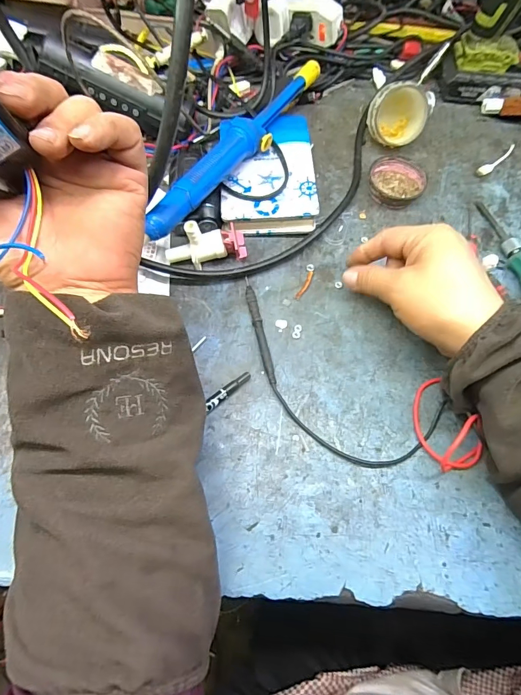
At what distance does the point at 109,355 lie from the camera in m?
0.21

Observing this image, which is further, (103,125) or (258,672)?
(258,672)

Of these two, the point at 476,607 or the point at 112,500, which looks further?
the point at 476,607

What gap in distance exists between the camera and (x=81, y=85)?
387 millimetres

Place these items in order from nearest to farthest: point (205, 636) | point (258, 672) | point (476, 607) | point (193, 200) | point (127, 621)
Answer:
point (127, 621) → point (205, 636) → point (476, 607) → point (193, 200) → point (258, 672)

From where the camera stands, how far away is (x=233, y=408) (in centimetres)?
33.2

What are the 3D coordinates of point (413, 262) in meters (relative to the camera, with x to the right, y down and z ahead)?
(0.122, -0.067, 0.313)

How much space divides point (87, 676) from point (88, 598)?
0.116 ft

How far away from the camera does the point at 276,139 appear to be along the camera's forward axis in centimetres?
42.3

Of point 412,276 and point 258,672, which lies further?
point 258,672

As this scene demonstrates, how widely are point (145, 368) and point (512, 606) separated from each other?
29.8 cm

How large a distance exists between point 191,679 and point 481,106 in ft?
2.13

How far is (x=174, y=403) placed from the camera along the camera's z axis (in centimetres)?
24.3

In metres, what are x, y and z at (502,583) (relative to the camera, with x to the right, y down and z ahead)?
(0.173, 0.168, 0.281)

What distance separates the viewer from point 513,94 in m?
0.49

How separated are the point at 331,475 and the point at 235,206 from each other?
0.27 meters

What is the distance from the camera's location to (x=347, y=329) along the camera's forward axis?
14.49 inches

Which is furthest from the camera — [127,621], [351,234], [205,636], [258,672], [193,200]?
[258,672]

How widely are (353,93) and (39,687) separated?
2.088ft

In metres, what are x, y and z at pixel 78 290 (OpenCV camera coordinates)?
(-0.104, -0.032, 0.224)

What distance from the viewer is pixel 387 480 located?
0.31 metres

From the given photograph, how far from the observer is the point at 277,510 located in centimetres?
30.0

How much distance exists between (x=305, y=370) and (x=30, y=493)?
22.2 centimetres
